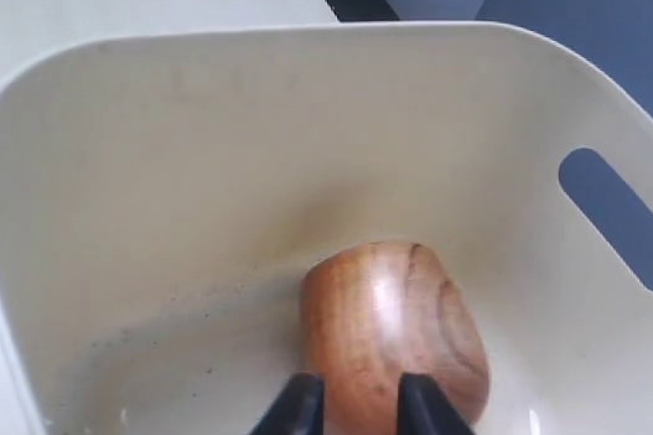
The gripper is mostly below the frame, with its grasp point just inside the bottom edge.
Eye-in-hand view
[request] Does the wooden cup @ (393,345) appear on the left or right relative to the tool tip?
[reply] Pretty sure it's right.
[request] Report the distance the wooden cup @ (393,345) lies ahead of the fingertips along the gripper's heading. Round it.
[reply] Roughly 13cm.
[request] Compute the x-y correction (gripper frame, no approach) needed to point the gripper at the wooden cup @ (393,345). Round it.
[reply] Go 1cm to the right and 5cm down.
